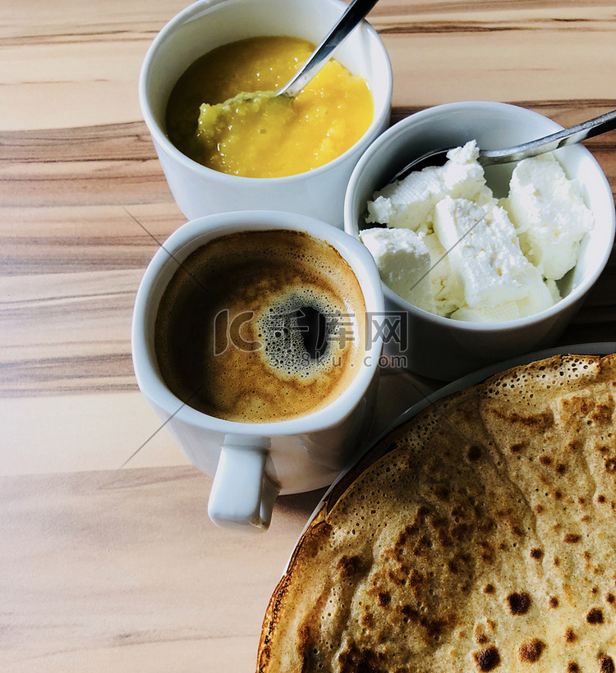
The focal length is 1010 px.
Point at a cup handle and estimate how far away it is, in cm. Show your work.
Pixel: (242, 484)
Opposite edges: (241, 528), (245, 435)
Apparent size = √((245 - 241)² + (528 - 435)²) = 93 px
Physical size ≈ 2.6 cm
Depth = focal length · physical size / apparent size = 1010 · 2.6 / 93 = 28.2 cm
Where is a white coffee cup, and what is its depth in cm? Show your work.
Pixel: (258, 442)
Opposite edges: (233, 213), (268, 524)
Apparent size = √((268 - 233)² + (524 - 213)²) = 313 px
Physical size ≈ 8.9 cm
Depth = focal length · physical size / apparent size = 1010 · 8.9 / 313 = 28.7 cm
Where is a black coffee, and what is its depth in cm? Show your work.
Pixel: (261, 327)
Opposite edges: (156, 354), (363, 299)
Apparent size = √((363 - 156)² + (354 - 299)²) = 214 px
Physical size ≈ 6.6 cm
Depth = focal length · physical size / apparent size = 1010 · 6.6 / 214 = 31.1 cm
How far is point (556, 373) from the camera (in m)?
0.311
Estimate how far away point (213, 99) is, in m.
0.367
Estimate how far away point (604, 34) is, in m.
0.406
